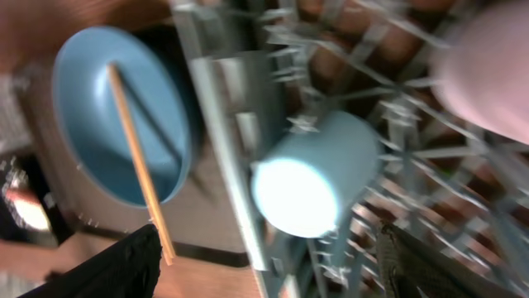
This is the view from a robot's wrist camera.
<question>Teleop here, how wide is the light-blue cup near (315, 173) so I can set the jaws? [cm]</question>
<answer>Somewhere near 5.8 centimetres.</answer>
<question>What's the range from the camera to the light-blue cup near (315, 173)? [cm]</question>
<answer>It's roughly 14.8 centimetres from the lens.</answer>
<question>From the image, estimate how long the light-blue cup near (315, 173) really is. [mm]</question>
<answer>close to 102 millimetres</answer>
